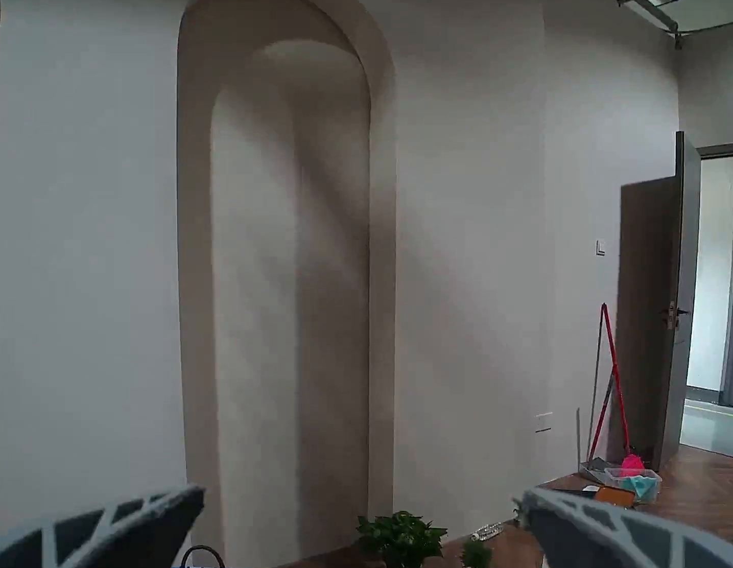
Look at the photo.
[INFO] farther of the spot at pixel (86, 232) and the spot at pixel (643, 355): the spot at pixel (643, 355)
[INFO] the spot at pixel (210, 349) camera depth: 1.7 m
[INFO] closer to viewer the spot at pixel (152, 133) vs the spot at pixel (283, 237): the spot at pixel (152, 133)
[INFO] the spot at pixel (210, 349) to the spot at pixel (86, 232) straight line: 0.6 m
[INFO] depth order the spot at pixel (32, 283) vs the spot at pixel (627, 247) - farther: the spot at pixel (627, 247)
